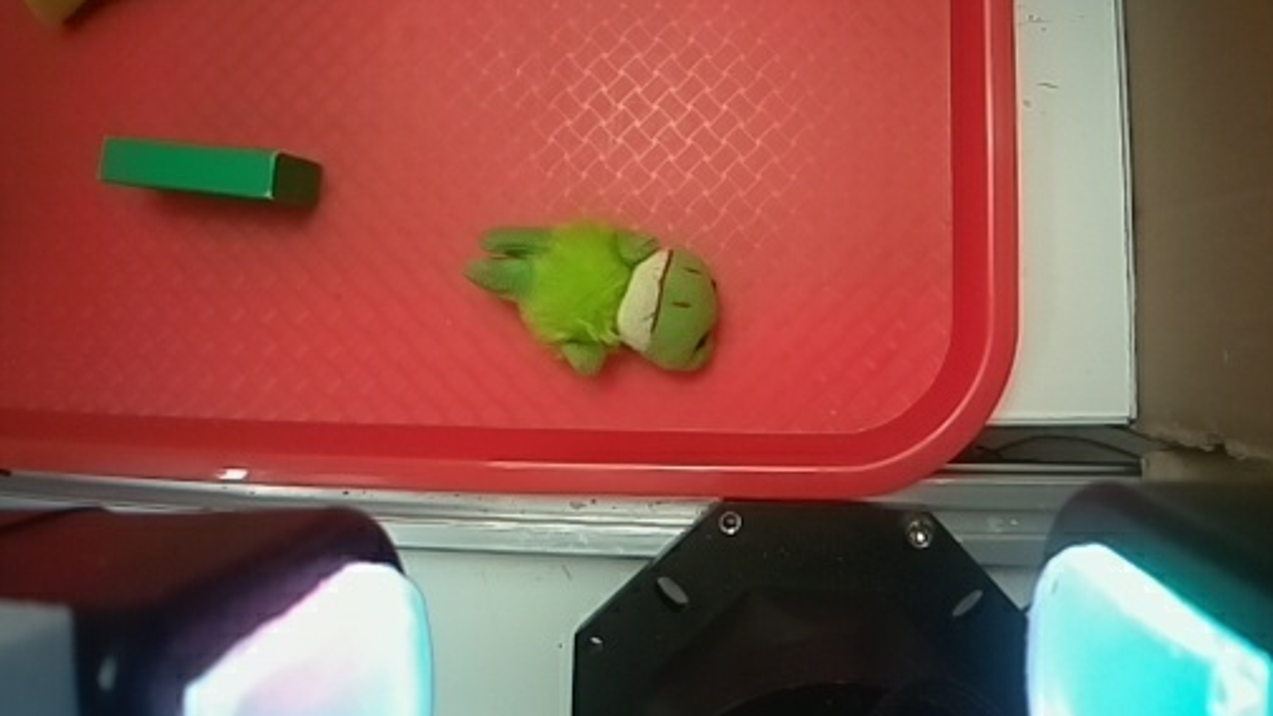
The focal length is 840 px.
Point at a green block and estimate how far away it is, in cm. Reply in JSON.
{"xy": [207, 172], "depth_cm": 25.9}
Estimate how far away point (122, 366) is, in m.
0.289
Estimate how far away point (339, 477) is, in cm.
27.3
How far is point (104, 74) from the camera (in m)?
0.295
